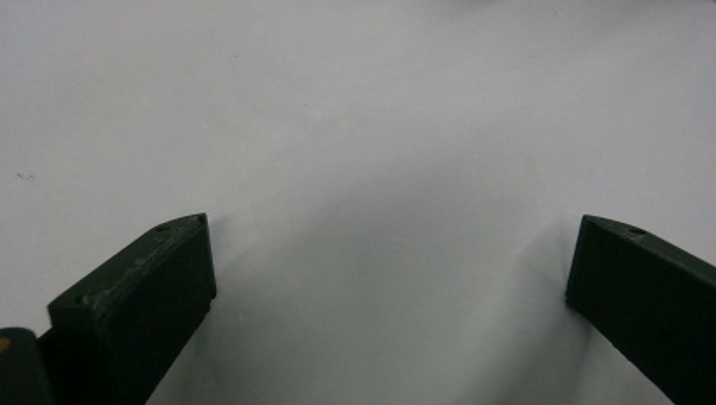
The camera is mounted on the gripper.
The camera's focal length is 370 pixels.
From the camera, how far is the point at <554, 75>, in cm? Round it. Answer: 13 centimeters
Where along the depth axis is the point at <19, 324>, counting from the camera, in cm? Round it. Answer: 9 centimeters
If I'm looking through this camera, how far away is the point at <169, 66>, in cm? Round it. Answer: 14 centimeters
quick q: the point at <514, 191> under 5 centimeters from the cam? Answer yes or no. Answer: No
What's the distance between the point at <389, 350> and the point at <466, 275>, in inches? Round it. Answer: 1 inch
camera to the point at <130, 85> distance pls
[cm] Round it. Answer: 13 centimeters
